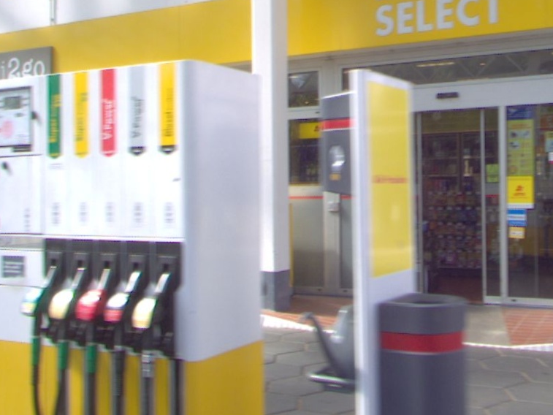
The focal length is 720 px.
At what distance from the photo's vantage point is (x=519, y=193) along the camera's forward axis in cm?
748

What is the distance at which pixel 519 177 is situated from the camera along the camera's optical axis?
7.45m

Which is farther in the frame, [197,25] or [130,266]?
[197,25]

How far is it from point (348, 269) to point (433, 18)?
3.05 metres

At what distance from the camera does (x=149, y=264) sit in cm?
311

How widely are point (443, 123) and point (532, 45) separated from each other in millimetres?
4841

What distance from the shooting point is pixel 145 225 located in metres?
3.14

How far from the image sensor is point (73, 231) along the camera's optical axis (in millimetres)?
3374

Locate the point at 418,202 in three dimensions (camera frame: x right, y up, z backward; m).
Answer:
(0.58, 0.02, -2.85)

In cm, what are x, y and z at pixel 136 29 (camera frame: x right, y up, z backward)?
(-187, 233, -1004)

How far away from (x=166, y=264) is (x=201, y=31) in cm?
687

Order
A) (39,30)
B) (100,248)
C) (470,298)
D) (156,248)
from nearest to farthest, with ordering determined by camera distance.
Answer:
(156,248) < (100,248) < (470,298) < (39,30)

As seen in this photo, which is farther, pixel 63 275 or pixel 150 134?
pixel 63 275

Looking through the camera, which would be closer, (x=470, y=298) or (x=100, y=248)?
(x=100, y=248)

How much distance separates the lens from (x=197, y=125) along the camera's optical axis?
300 centimetres

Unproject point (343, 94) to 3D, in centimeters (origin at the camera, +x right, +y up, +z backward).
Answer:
(83, 132, -864)

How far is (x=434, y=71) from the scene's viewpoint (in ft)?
32.0

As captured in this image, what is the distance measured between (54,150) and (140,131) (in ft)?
1.69

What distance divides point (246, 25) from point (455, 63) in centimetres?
269

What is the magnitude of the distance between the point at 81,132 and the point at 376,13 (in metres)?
5.39

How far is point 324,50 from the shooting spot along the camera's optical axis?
8404 millimetres

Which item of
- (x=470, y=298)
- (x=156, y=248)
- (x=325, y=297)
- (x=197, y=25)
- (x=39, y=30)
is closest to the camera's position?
(x=156, y=248)

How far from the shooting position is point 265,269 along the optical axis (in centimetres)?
339
